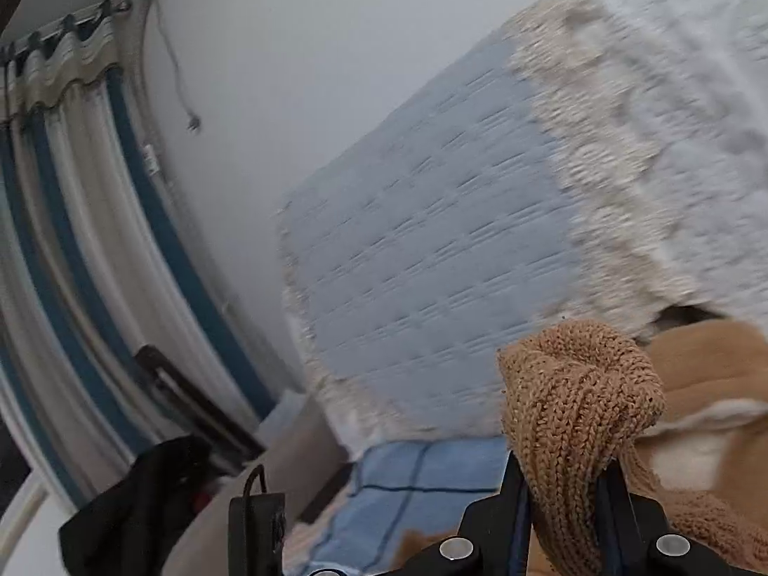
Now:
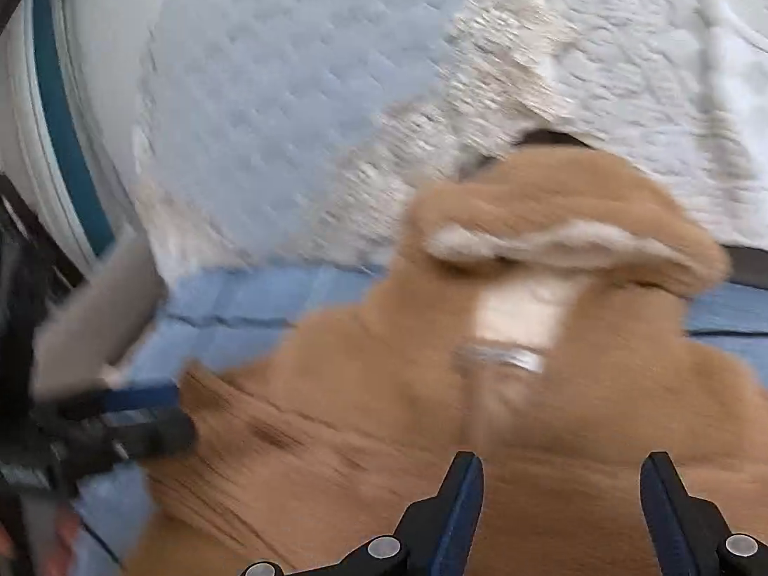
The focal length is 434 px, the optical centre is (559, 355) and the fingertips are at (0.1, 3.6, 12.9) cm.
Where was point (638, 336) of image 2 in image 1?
out of view
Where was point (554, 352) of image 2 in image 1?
[714, 494]
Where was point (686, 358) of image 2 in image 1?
out of view
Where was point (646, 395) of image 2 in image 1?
out of view
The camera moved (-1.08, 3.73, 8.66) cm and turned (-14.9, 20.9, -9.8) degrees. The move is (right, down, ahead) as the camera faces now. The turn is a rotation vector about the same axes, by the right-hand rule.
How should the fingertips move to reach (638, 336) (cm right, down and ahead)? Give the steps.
Match in image 1: out of view, so can't triangulate
Depth by eye ≈ 24.7 cm
Right of the camera = (x − centre x) × depth ÷ focal length = (638 − 559) × 24.7 ÷ 434 = 4.5 cm
Down from the camera = (y − centre y) × depth ÷ focal length = (336 − 355) × 24.7 ÷ 434 = -1.1 cm
Offset = (right, down, depth) − fingertips = (4.5, -1.1, 24.7) − (0.1, 3.6, 12.9) = (4.4, -4.7, 11.8) cm
Between the fingers? no
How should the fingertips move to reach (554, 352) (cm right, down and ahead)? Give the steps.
Match in image 1: (714, 494)
Lens distortion: too large to triangulate
Depth by eye ≈ 27.7 cm
Right of the camera = (x − centre x) × depth ÷ focal length = (554 − 559) × 27.7 ÷ 434 = -0.3 cm
Down from the camera = (y − centre y) × depth ÷ focal length = (352 − 355) × 27.7 ÷ 434 = -0.2 cm
Offset = (right, down, depth) − fingertips = (-0.3, -0.2, 27.7) − (0.1, 3.6, 12.9) = (-0.4, -3.8, 14.8) cm
Between the fingers? no
